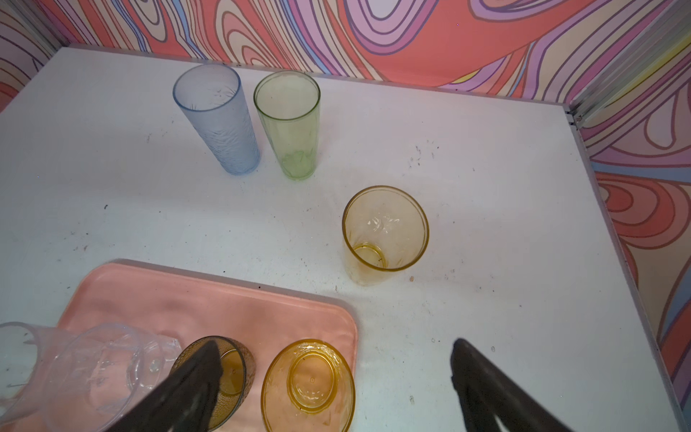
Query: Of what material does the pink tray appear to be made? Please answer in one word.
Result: Plastic
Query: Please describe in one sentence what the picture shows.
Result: A dark two-fingered gripper is positioned above a white table holding blue, green and amber tumblers, with a pink tray of clear and amber tumblers at the lower left and colorful swirling patterned panels behind and to the side.
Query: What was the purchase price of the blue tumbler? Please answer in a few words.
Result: Cannot be determined from the photo.
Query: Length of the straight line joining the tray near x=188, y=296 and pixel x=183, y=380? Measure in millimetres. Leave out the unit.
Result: 307
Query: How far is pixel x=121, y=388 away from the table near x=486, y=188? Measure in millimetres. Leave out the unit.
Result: 583
